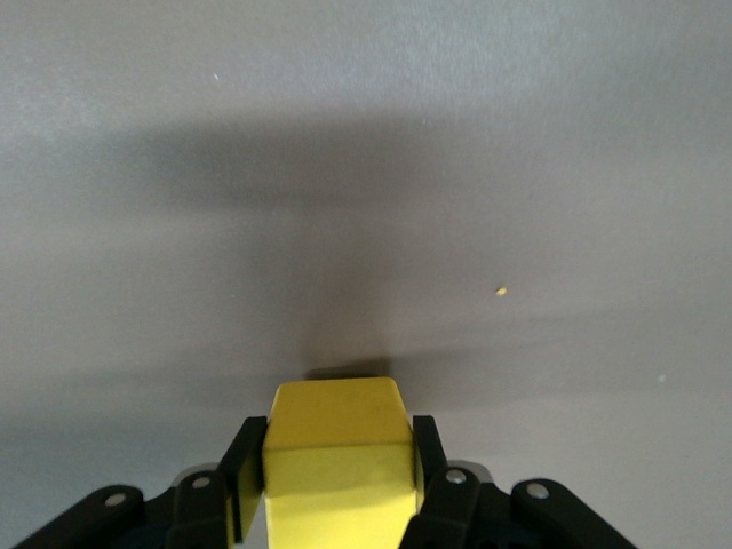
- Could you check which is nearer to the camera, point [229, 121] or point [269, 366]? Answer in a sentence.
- Point [229, 121] and point [269, 366] differ in depth, and the closer of them is point [229, 121].
